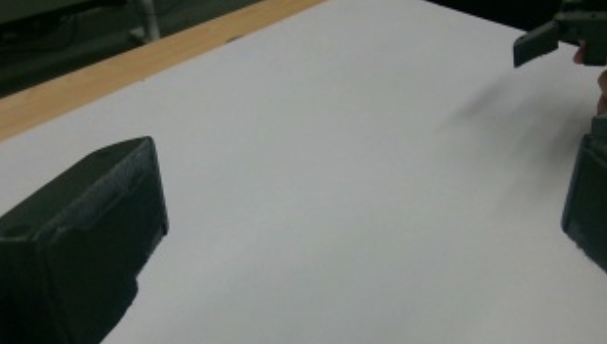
<question>The surface at (565, 197) — depth in cm? No need to be exact. Digits only.</question>
<answer>32</answer>
<question>Would you say the surface at (263, 123) or the surface at (292, 302) is farther from the camera?</question>
<answer>surface at (263, 123)</answer>
<question>Estimate how far from the lens the surface at (368, 115) is. Report lengths in cm. No need to be exact. Digits only.</question>
<answer>39</answer>
<question>What's the depth of the surface at (214, 304) in this frame in cm? No need to be exact. Digits only.</question>
<answer>25</answer>
<question>Depth reading at the surface at (526, 319) in cm? No need to be exact. Digits only.</question>
<answer>24</answer>
